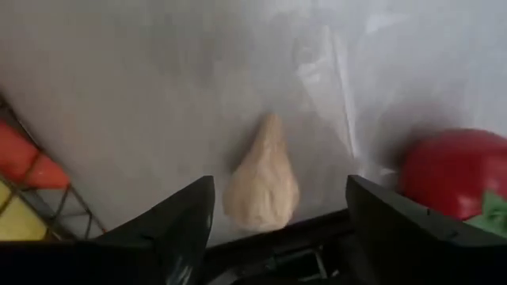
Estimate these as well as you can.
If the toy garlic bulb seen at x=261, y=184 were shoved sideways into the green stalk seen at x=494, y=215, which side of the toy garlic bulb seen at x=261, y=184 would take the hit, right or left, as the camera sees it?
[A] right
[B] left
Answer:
[A] right
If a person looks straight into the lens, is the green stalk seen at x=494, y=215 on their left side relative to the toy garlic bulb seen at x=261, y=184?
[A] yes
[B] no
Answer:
[A] yes
